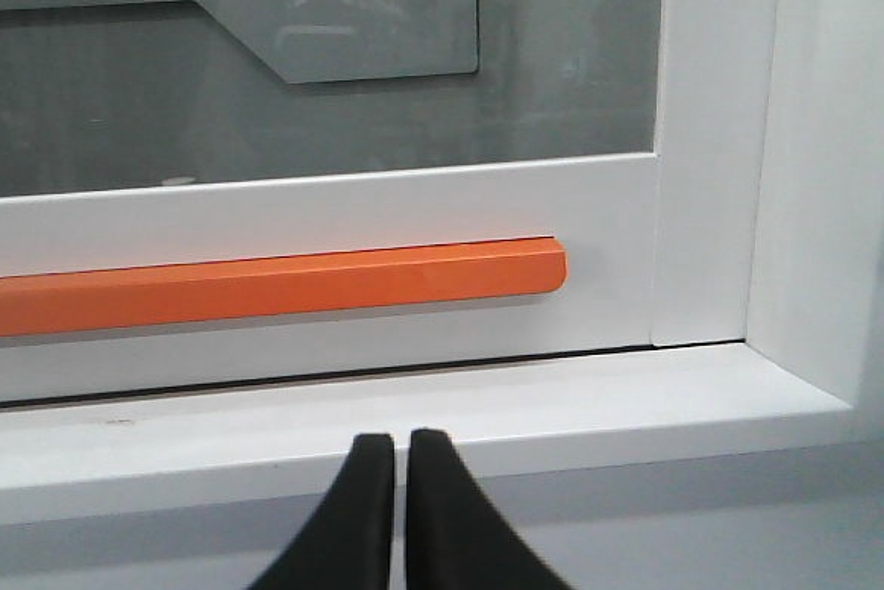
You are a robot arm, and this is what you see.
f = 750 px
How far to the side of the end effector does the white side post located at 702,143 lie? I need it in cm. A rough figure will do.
Right by 16 centimeters.
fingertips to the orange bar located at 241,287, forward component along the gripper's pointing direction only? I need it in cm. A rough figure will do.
23 centimeters.
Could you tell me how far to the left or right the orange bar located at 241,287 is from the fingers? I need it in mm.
Left by 72 millimeters.
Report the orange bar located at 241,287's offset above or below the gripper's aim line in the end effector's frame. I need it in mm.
Down by 50 millimeters.
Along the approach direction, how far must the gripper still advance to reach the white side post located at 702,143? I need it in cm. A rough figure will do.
28 centimeters.
